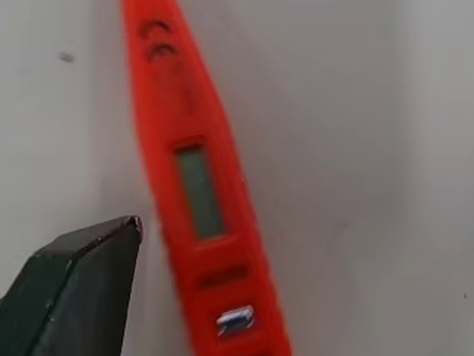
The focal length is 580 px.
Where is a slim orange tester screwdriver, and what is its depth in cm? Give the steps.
Pixel: (192, 175)
Opposite edges: (143, 161), (230, 136)
Size in the image = √((230 - 143)² + (161 - 136)²) = 91 px
Physical size ≈ 1.7 cm
Distance = focal length × physical size / size in the image = 580 × 1.7 / 91 = 10.8 cm
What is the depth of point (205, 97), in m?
0.108
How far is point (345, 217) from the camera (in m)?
0.122
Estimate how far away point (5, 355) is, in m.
0.061
